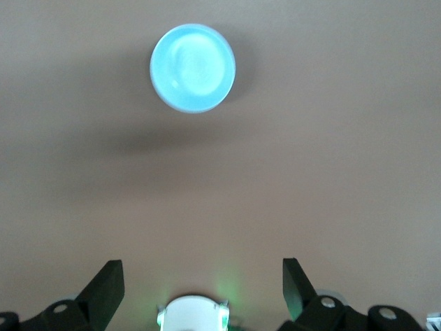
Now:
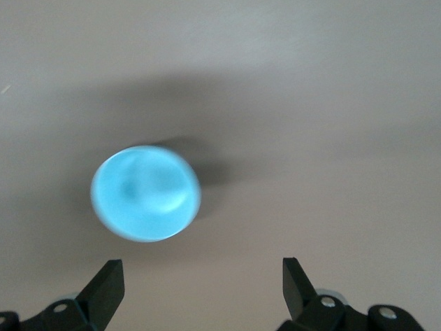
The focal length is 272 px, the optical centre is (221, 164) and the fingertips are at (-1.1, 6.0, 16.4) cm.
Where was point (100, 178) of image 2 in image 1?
[155, 52]
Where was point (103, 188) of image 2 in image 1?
[157, 63]
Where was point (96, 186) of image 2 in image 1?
[152, 59]
